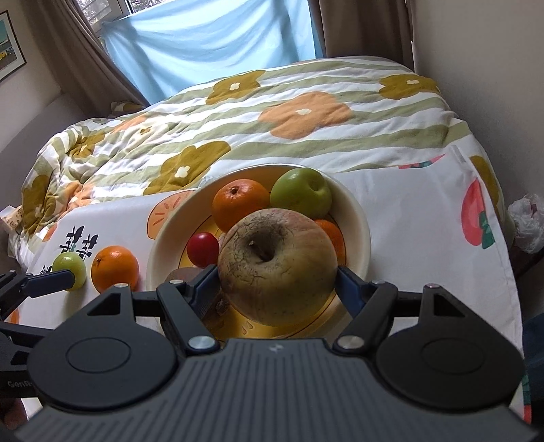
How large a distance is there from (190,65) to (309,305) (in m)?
1.641

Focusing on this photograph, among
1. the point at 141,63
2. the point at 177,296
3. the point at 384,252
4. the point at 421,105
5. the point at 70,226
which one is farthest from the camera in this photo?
the point at 141,63

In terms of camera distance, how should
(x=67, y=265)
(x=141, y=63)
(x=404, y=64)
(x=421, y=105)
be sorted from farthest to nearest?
(x=141, y=63), (x=404, y=64), (x=421, y=105), (x=67, y=265)

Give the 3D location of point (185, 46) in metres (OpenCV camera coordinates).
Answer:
(-0.546, -1.001, 1.245)

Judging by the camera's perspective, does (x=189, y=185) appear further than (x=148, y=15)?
No

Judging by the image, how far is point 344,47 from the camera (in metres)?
1.091

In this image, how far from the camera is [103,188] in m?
0.836

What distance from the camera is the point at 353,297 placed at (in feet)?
0.332

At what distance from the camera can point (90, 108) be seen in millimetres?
1370

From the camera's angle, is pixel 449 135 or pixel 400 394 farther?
pixel 449 135

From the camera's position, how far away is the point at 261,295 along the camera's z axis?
11.3cm

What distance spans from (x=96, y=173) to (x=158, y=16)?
102.3 cm

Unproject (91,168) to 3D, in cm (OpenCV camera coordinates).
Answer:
(-84.8, -19.4, 93.9)

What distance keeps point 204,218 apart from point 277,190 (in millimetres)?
98

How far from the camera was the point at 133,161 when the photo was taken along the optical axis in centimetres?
88.6

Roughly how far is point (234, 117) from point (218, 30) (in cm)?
81.8

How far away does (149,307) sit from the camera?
0.083m

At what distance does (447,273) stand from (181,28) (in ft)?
5.462

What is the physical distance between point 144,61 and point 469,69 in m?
1.760

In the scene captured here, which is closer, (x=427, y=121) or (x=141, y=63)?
(x=427, y=121)

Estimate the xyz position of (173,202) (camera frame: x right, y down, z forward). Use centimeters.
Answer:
(-13.9, -1.0, 32.8)

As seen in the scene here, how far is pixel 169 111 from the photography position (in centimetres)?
108.3

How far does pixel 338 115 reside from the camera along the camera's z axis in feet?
2.300
